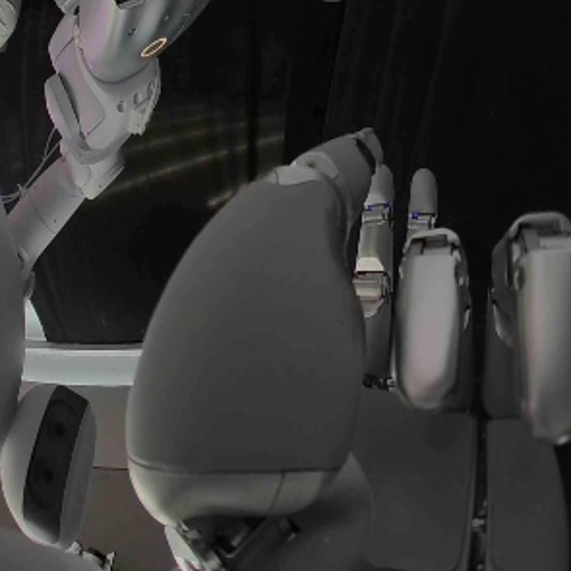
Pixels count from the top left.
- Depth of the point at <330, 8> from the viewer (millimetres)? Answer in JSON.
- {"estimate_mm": 785}
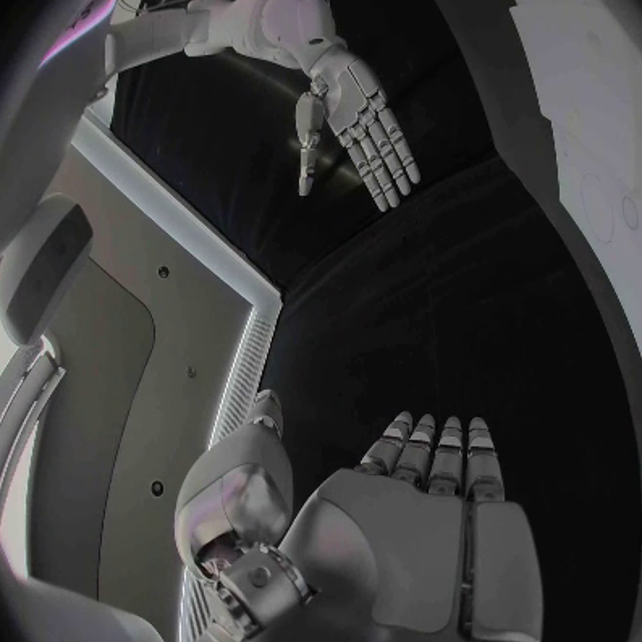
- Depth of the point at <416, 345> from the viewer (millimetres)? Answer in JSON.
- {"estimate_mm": 559}
